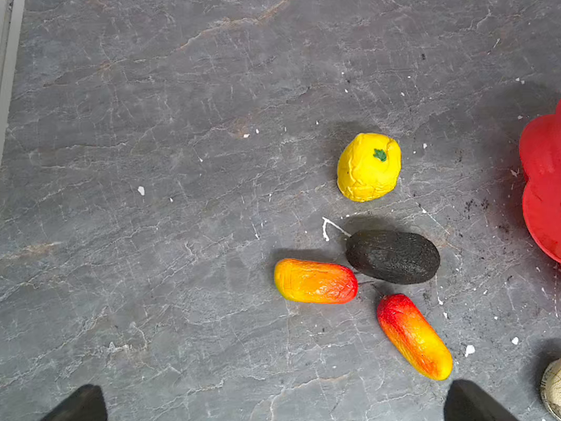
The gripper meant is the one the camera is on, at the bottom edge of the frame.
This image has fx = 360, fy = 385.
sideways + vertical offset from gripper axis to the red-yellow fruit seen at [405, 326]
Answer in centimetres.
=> 12.5 cm right and 15.8 cm down.
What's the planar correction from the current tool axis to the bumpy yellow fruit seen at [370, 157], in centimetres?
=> 9.6 cm right and 2.9 cm down.
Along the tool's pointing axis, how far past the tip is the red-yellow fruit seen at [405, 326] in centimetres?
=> Roughly 18.9 cm.
